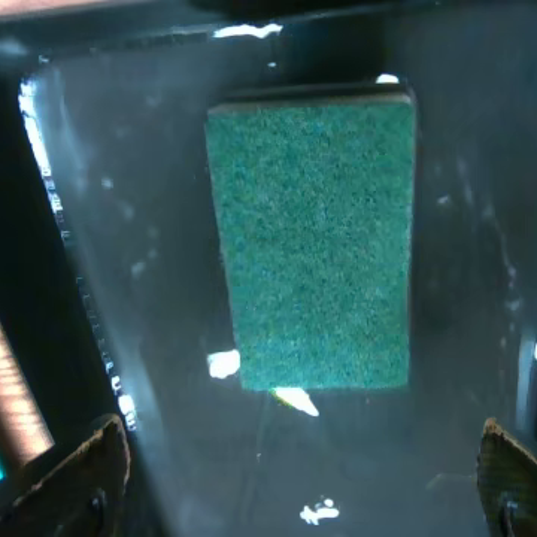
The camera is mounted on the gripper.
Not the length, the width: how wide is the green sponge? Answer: 5.3 cm
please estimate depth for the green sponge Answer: 12.8 cm
